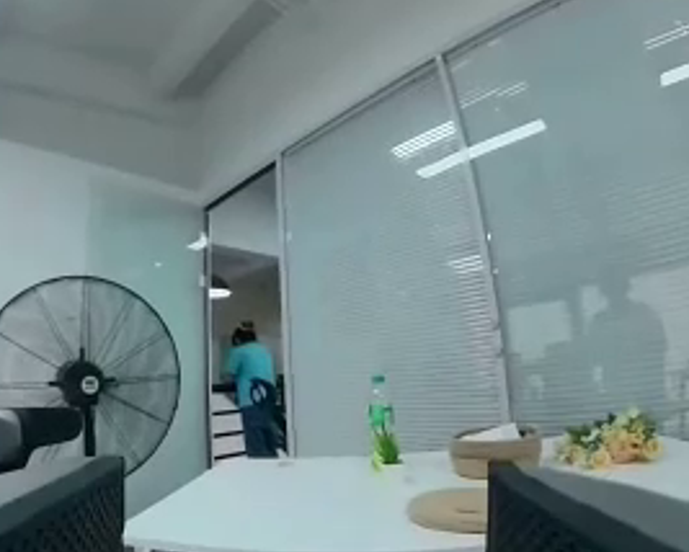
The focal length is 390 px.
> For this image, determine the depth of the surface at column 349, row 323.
Around 5.8 feet.
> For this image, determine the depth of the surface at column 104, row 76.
Around 7.7 feet.
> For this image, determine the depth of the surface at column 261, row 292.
Around 8.9 feet.
